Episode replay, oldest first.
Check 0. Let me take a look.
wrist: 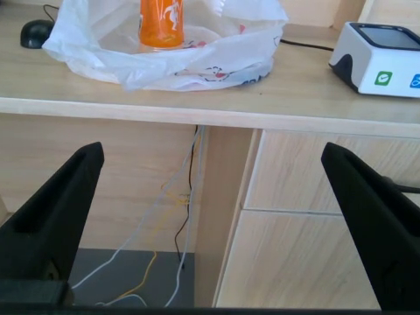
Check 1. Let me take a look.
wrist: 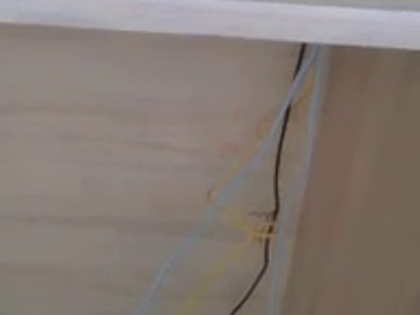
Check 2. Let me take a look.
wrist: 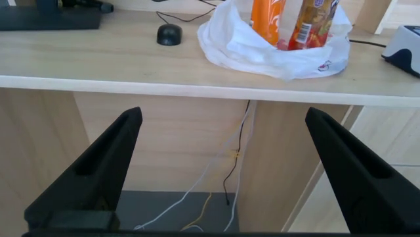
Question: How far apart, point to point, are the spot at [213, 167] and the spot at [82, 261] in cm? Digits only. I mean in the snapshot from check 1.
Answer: 28.3

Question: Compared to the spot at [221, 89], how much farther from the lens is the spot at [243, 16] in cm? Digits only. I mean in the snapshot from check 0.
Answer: 10.5

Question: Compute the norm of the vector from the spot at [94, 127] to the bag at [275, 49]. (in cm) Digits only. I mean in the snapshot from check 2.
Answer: 90.2

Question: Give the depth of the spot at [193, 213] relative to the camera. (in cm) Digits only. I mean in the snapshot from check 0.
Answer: 103.7

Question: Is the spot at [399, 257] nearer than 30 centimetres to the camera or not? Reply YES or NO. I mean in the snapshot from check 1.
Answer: NO

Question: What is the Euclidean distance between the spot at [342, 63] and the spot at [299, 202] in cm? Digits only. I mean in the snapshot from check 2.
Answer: 32.6

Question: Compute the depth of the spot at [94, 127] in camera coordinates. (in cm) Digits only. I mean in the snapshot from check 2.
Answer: 94.7

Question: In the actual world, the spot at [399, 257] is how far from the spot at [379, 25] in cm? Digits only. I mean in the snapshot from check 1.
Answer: 29.7

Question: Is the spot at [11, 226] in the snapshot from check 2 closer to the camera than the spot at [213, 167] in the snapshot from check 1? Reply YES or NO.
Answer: YES

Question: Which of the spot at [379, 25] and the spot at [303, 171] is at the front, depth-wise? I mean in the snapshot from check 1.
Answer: spot at [379, 25]

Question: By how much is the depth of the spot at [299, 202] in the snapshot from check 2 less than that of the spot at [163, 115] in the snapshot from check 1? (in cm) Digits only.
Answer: 40.4

